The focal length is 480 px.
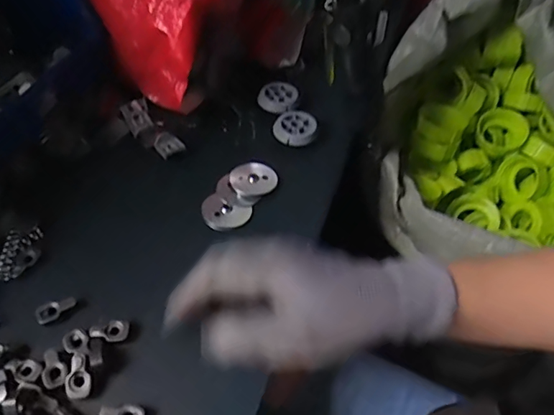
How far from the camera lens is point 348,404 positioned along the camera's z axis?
1.433 ft

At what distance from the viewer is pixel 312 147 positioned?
50.2cm

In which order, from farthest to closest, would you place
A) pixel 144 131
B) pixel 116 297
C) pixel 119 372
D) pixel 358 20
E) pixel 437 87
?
1. pixel 437 87
2. pixel 144 131
3. pixel 358 20
4. pixel 116 297
5. pixel 119 372

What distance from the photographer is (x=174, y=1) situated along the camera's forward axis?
43.6 cm

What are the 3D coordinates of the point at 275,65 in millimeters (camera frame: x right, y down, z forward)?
(-2, -165, 569)

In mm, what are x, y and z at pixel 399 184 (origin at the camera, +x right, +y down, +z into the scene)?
(137, -25, 550)

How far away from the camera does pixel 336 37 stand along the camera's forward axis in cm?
44.0

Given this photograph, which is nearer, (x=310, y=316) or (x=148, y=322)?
(x=310, y=316)

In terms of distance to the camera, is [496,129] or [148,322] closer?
[148,322]

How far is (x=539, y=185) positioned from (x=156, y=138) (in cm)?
50.2

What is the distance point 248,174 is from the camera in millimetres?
471

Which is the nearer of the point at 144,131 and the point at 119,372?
the point at 119,372

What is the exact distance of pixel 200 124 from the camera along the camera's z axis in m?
0.52

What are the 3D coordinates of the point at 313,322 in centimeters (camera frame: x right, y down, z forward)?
(2.0, 6.4, 27.0)

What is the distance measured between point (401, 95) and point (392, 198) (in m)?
0.14

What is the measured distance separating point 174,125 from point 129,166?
2.74 inches

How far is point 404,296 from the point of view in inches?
11.23

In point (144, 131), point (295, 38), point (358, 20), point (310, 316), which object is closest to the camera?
point (310, 316)

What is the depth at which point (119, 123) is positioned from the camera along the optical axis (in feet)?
1.65

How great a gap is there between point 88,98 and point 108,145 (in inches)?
2.13

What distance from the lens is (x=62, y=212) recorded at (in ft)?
1.42

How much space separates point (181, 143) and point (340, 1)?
198 millimetres

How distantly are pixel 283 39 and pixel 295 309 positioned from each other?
393mm
